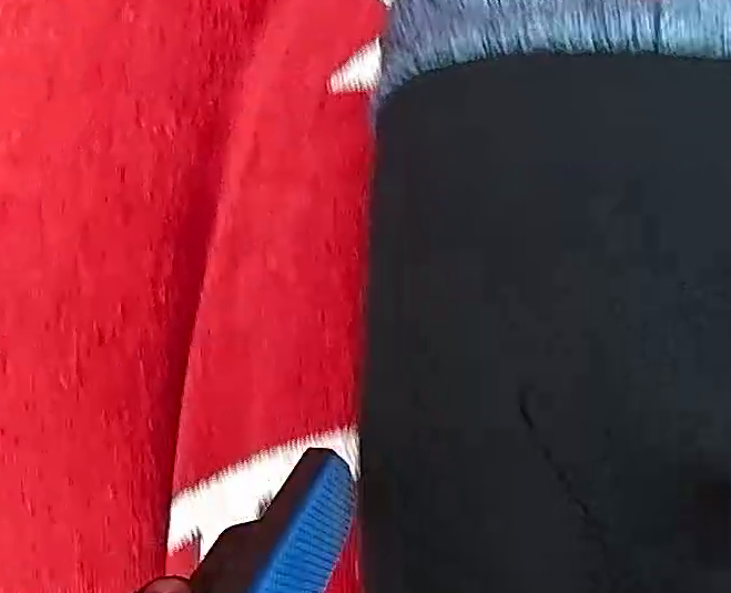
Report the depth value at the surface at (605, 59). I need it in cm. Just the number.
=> 17
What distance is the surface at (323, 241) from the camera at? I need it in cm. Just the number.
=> 23
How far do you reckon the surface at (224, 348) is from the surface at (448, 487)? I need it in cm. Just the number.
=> 10
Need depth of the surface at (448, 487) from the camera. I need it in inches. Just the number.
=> 6
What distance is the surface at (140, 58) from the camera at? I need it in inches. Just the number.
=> 10
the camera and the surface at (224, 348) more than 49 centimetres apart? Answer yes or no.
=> No.
